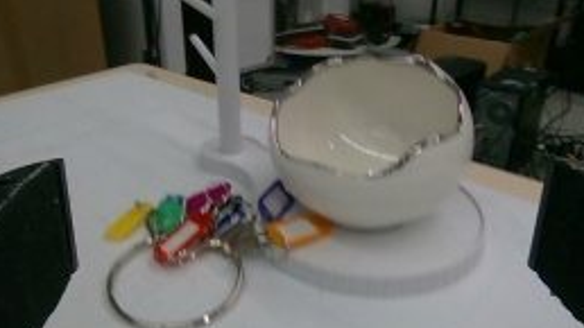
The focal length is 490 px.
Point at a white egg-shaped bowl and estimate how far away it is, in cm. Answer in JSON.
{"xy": [372, 157], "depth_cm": 37.5}
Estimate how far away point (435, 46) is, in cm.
245.5
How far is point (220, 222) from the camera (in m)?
0.340
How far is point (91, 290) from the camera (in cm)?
30.6
